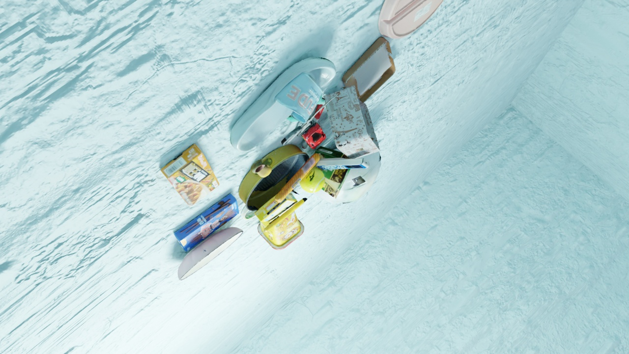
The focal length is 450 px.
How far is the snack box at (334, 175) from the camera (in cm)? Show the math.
Edges: (326, 147), (335, 197)
Actual span ≈ 13.6 cm
Apparent span = √((335 - 326)² + (197 - 147)²) = 51 px
Depth = focal length × actual span / apparent span = 450 × 13.6 / 51 = 120.0 cm
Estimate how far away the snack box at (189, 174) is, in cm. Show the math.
Edges: (184, 150), (213, 190)
Actual span ≈ 9.1 cm
Apparent span = √((213 - 184)² + (190 - 150)²) = 49 px
Depth = focal length × actual span / apparent span = 450 × 9.1 / 49 = 83.6 cm
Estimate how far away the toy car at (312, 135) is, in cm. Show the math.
Edges: (306, 143), (322, 129)
Actual span ≈ 5.0 cm
Apparent span = √((322 - 306)² + (143 - 129)²) = 21 px
Depth = focal length × actual span / apparent span = 450 × 5.0 / 21 = 107.1 cm
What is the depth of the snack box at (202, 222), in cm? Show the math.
Edges: (179, 242), (237, 201)
Actual span ≈ 16.4 cm
Apparent span = √((237 - 179)² + (242 - 201)²) = 71 px
Depth = focal length × actual span / apparent span = 450 × 16.4 / 71 = 103.9 cm
